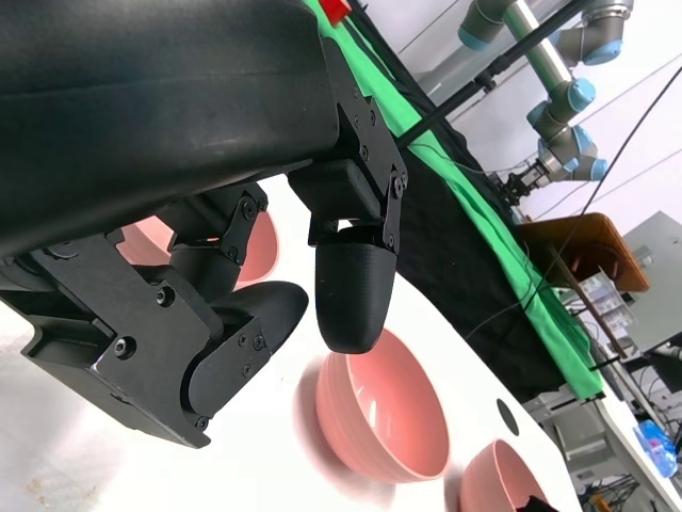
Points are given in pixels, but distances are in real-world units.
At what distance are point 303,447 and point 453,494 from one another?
194 mm

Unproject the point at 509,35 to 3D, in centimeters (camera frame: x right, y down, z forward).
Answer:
(71.6, -97.0, 184.1)

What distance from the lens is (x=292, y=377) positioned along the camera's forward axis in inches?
12.28

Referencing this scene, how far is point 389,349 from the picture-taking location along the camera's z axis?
35.8cm

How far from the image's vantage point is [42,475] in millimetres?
162

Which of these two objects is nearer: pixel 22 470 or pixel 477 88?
pixel 22 470

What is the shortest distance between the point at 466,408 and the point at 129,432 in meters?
0.43

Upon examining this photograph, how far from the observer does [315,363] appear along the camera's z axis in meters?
0.34

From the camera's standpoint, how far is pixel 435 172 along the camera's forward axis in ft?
2.90

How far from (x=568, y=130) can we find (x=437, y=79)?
3.299ft

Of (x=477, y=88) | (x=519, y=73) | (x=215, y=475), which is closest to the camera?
(x=215, y=475)

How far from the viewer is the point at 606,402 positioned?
1153mm

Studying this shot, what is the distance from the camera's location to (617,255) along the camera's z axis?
3.410 ft

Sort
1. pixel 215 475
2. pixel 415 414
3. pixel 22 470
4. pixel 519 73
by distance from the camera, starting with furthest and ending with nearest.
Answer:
pixel 519 73, pixel 415 414, pixel 215 475, pixel 22 470

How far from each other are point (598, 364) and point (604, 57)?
159.0 centimetres

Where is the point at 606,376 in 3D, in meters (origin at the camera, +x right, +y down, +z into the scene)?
(0.904, 0.417, 1.456)

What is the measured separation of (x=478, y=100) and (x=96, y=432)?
6.666 feet

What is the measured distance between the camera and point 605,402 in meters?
1.13

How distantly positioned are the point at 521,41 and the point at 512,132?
1.20 meters

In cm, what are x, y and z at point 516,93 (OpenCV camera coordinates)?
(75.6, -72.8, 187.6)

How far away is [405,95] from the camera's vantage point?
1.04m

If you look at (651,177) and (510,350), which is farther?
(651,177)

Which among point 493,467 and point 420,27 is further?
point 420,27
